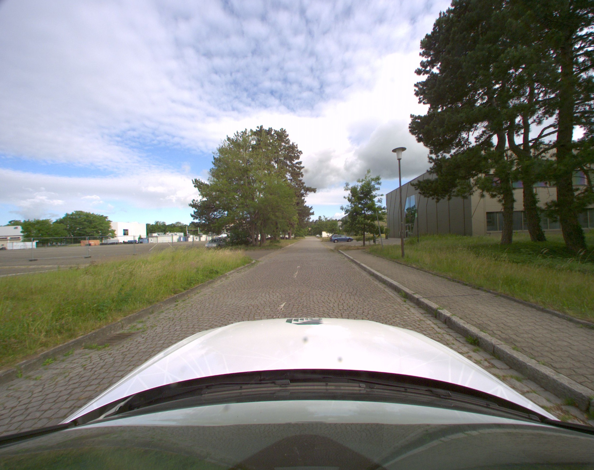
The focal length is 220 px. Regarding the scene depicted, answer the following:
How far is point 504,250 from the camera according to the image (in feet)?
37.3

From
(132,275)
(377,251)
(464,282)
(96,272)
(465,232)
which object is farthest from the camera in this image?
(465,232)

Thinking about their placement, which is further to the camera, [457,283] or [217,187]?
[217,187]

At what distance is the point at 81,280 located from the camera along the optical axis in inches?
251

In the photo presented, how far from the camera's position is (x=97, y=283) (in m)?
5.86

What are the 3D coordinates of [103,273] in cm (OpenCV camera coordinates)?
(-627, 123, 703)

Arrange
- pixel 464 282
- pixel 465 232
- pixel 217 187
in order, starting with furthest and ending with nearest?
pixel 465 232 → pixel 217 187 → pixel 464 282

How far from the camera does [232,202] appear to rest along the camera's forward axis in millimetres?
27448

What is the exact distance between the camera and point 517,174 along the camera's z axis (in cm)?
884

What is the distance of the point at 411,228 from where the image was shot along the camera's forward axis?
39.1 meters

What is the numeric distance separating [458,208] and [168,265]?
30104 mm

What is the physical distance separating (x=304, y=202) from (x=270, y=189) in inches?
1444

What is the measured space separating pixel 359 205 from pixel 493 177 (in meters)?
12.6

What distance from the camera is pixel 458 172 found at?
36.0ft

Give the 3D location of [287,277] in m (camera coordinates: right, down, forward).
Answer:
(-0.50, 1.57, 8.04)

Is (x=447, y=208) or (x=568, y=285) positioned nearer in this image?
(x=568, y=285)

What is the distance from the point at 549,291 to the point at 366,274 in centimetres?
503

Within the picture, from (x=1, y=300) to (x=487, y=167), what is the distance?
52.9ft

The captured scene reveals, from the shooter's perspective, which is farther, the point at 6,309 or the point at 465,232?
the point at 465,232

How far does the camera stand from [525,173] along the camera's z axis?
876 cm

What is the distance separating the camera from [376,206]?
937 inches

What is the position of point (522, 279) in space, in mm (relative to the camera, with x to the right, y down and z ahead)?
(4805, 975, 4820)

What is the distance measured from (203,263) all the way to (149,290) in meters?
3.20
